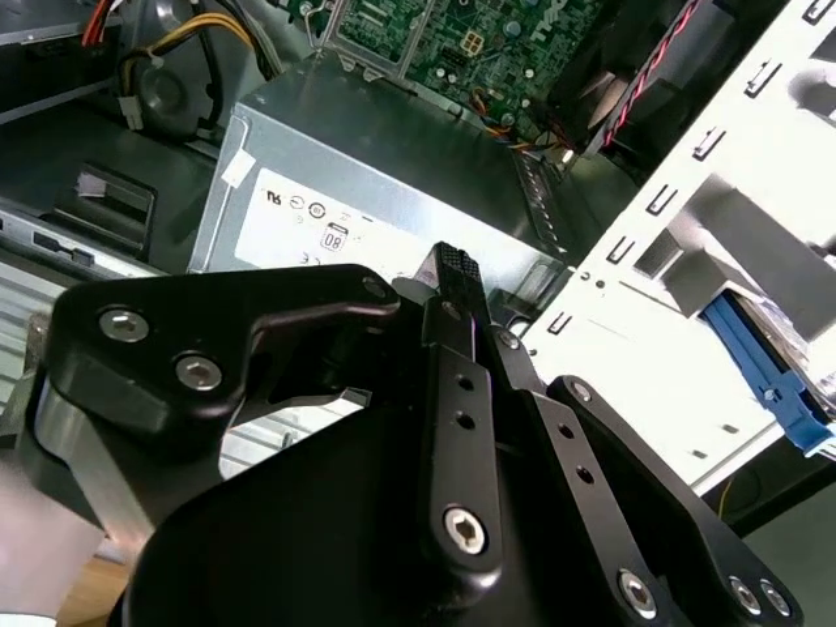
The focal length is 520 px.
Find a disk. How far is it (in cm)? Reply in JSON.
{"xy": [771, 372], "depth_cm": 28.7}
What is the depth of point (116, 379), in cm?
6.6
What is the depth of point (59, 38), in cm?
25.1
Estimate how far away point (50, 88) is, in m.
0.26
